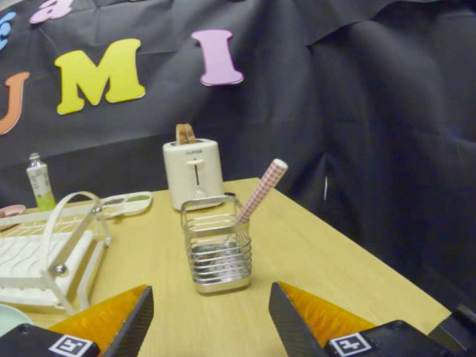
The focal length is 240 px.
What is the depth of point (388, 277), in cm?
23.2
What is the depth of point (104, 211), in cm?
56.1
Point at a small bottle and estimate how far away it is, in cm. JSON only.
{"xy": [39, 182], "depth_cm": 52.5}
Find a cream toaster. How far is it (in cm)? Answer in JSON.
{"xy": [193, 172], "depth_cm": 49.6}
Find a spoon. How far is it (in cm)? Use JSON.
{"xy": [261, 191], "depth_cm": 20.7}
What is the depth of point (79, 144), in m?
0.740
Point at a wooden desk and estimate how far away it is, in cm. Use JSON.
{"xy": [337, 256], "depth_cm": 31.1}
